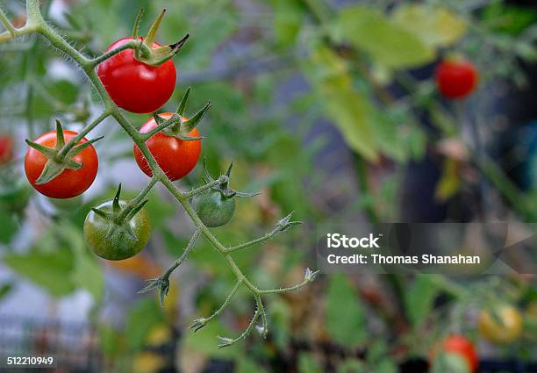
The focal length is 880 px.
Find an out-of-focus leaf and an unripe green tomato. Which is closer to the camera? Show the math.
Out-of-focus leaf: at (342, 100), depth ≈ 53.2 cm
Unripe green tomato: at (118, 236), depth ≈ 28.0 cm
Depths: 28.0 < 53.2
Closer to the camera: unripe green tomato
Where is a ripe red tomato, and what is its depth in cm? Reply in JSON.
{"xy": [136, 80], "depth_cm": 28.1}
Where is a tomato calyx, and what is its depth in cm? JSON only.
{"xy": [58, 157], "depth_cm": 27.6}
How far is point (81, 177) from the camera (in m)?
0.285
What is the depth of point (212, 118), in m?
0.588
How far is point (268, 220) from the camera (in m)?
0.742
